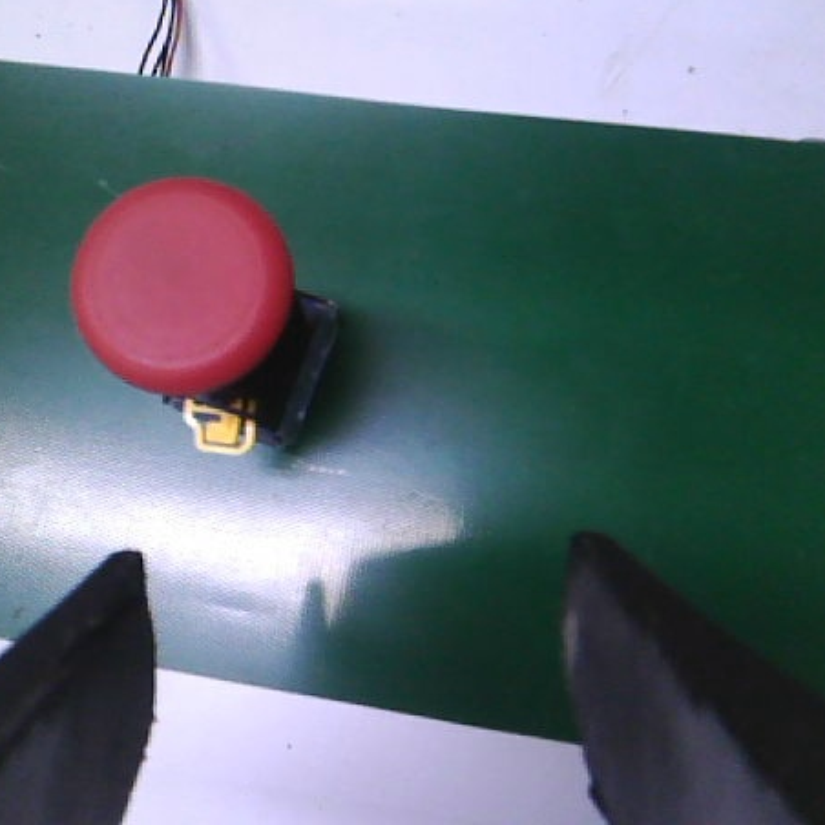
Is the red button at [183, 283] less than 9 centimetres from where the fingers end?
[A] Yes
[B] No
A

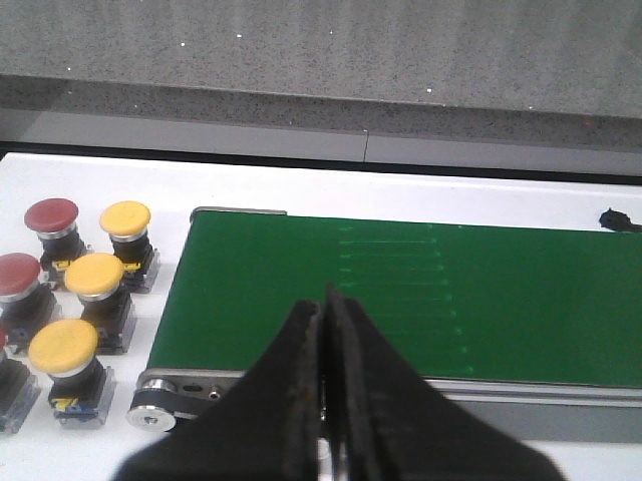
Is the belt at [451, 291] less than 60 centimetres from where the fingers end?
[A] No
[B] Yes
B

